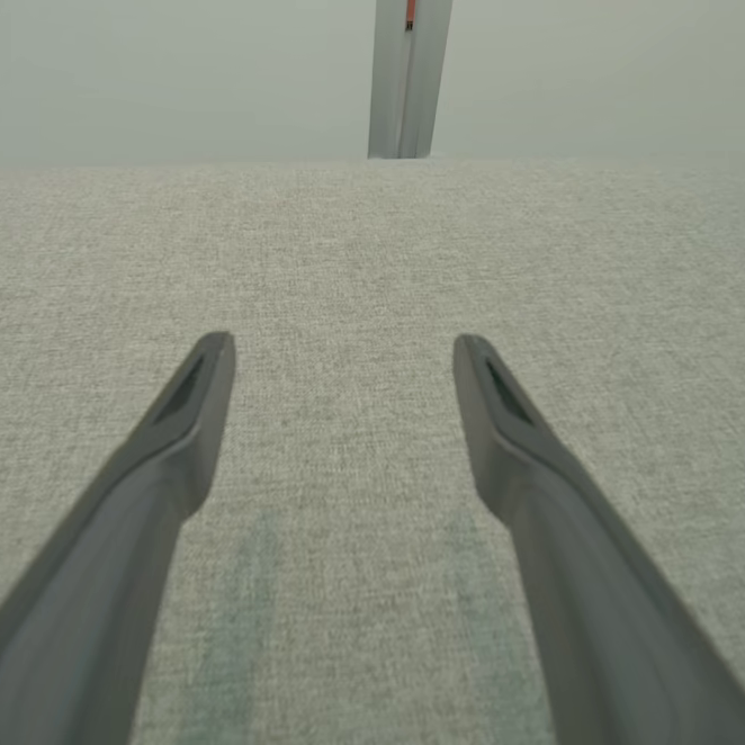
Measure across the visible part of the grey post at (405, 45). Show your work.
Real span: about 7.9 cm
Opposite edges: (374, 43), (446, 48)
Span in pixels = sqrt((446 - 374)^2 + (48 - 43)^2) = 72 px
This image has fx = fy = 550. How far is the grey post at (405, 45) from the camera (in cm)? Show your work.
Depth = focal length * real span / span in pixels = 550 * 7.9 / 72 = 60.3 cm
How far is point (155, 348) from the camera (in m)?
0.18
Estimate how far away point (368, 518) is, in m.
0.14
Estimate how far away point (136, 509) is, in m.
0.07
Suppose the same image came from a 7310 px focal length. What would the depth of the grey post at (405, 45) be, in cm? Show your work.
Depth = focal length * real span / span in pixels = 7310 * 7.9 / 72 = 802.1 cm
